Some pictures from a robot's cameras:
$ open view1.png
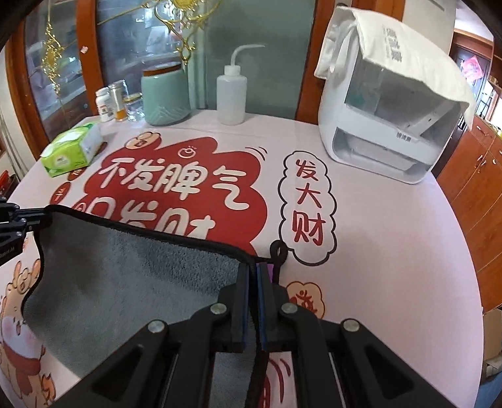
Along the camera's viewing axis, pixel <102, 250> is 19.8 cm out.
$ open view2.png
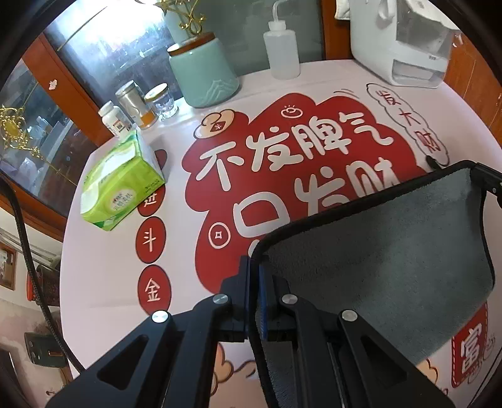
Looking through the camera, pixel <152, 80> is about 33.7 cm away.
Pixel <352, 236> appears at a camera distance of 16.7 cm.
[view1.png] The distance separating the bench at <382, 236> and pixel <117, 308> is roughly 35.3 cm.
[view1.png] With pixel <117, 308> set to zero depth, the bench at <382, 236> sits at 8.8 cm.
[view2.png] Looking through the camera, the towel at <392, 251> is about 15.1 cm away.
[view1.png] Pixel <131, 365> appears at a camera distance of 4.4 cm.
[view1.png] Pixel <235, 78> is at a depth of 34.2 cm.
